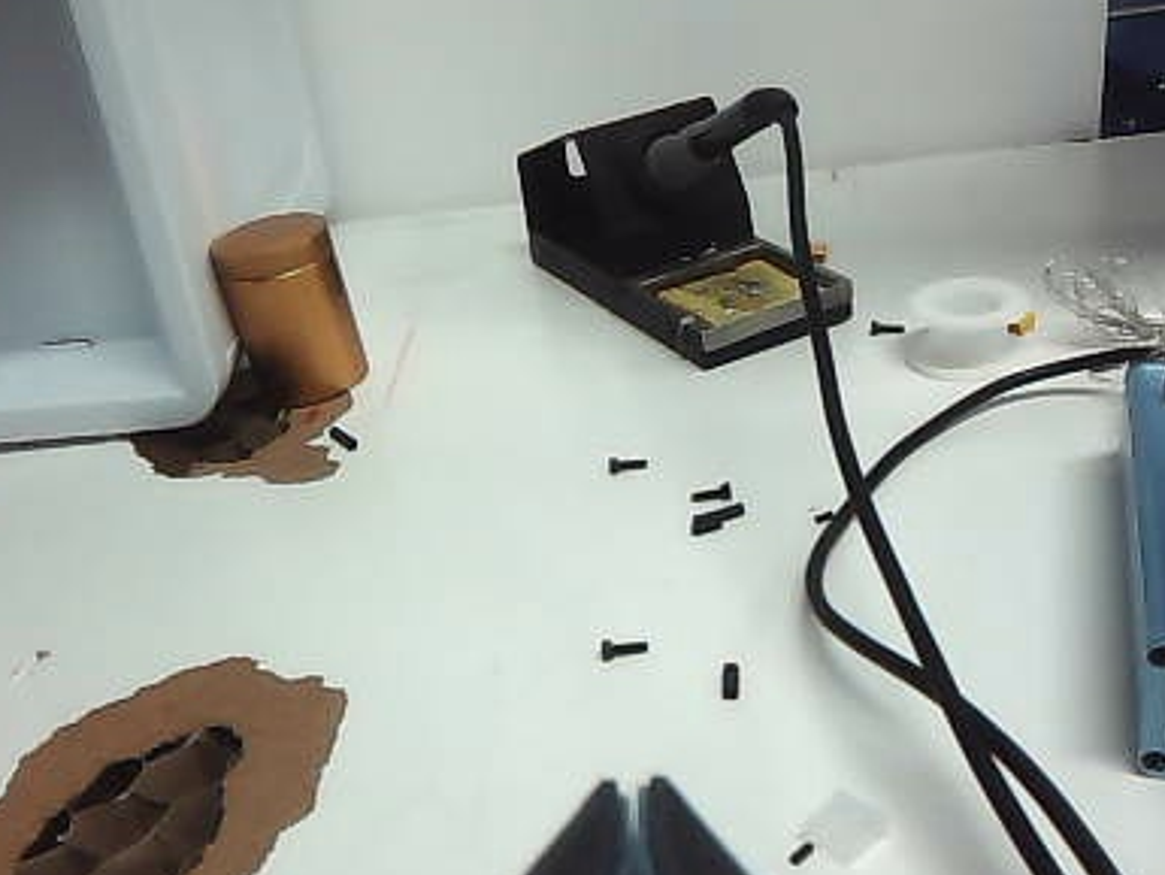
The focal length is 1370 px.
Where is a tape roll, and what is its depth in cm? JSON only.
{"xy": [957, 319], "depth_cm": 53.4}
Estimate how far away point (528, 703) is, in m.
0.387
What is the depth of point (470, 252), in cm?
70.4
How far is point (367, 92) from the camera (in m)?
0.749
